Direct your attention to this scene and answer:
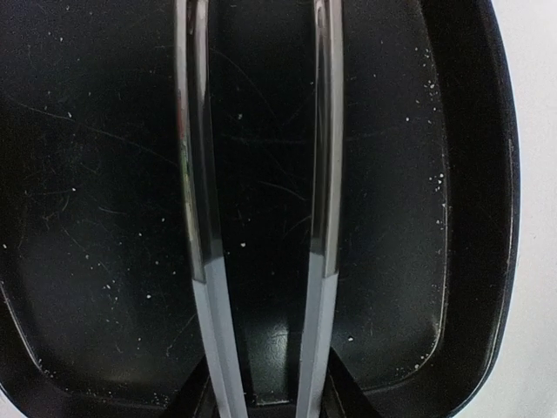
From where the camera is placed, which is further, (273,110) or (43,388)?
(43,388)

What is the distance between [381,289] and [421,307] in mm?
21

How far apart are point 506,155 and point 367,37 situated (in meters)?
0.060

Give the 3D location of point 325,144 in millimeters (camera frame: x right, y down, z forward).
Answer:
(17, -21, 94)

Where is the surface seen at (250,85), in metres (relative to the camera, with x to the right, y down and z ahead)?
(-0.007, -0.040, 0.091)

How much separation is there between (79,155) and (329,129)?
0.300 feet

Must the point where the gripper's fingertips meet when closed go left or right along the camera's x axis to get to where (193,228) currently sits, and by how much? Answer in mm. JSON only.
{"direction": "left", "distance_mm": 26}

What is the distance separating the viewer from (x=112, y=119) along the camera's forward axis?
94 mm

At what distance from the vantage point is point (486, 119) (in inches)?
2.96

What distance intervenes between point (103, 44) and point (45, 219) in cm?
7.5

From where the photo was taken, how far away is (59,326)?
111 millimetres

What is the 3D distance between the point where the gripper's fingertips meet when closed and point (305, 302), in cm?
2.5

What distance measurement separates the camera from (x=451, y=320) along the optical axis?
4.08 inches

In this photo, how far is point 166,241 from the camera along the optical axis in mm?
101

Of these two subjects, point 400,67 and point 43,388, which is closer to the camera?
point 400,67

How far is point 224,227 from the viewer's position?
0.328 ft

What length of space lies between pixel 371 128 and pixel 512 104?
0.048 metres

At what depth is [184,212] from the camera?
0.325ft

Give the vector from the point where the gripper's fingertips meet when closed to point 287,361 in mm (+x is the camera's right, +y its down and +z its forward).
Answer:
(7, 9, 16)

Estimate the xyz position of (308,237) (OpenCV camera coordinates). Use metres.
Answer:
(0.012, 0.009, 0.100)

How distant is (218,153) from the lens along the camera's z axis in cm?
9.5

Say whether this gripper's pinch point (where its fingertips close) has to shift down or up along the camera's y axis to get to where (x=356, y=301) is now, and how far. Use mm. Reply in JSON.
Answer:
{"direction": "up", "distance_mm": 18}

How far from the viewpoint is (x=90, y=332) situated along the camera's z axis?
0.362ft

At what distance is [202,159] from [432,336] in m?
0.116
